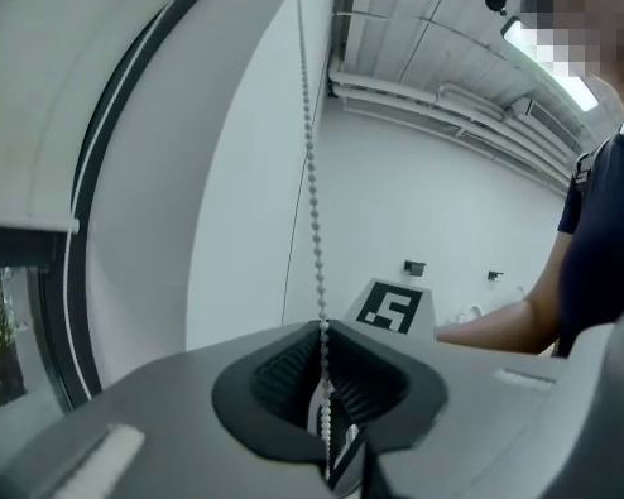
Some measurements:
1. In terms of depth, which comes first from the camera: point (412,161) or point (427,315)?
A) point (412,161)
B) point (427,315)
B
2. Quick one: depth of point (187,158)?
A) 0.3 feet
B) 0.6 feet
B
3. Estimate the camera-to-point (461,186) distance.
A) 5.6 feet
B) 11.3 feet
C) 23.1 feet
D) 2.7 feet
A
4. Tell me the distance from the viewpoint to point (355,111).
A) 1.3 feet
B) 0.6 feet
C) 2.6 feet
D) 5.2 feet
D
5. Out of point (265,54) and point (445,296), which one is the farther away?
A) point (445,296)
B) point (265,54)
A
